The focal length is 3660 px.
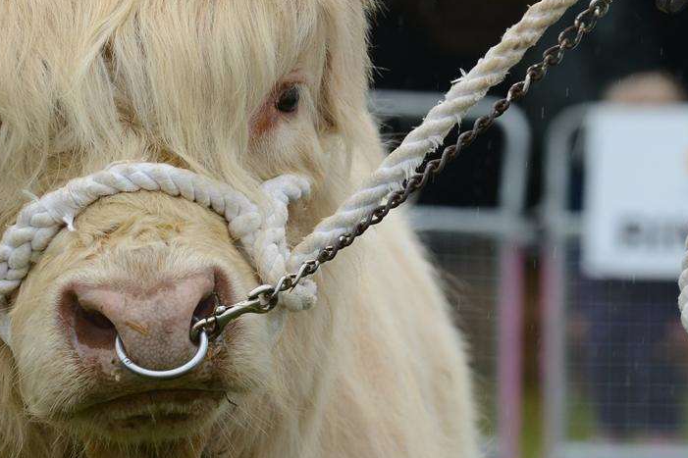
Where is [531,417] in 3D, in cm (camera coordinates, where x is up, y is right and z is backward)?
(-122, 121, -2362)

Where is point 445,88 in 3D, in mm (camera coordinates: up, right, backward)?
(962, 693, -25095)

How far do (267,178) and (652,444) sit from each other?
13.1m

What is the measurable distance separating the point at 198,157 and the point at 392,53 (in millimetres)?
19785

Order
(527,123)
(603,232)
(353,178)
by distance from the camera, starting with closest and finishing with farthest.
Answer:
(353,178)
(603,232)
(527,123)

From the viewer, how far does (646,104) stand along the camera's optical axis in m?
19.2

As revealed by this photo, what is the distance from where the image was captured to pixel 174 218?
5.35 m

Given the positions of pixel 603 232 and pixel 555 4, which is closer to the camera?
pixel 555 4

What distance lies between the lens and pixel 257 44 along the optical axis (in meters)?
5.93

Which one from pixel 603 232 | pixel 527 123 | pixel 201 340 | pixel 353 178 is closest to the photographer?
pixel 201 340

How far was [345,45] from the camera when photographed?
6675 millimetres

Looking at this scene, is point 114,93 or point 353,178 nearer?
point 114,93

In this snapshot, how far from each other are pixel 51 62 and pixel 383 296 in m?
3.11

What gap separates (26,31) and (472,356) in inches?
544

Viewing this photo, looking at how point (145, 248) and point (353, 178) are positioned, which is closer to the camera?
point (145, 248)

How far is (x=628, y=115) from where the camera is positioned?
18.4m

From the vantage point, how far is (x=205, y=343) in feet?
16.7

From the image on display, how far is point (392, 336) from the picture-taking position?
8391mm

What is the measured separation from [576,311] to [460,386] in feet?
29.2

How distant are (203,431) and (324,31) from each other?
3.34ft

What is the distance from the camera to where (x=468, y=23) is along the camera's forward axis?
1031 inches

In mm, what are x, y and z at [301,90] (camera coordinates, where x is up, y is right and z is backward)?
(238, -73, -6301)

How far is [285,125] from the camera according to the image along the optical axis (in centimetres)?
623
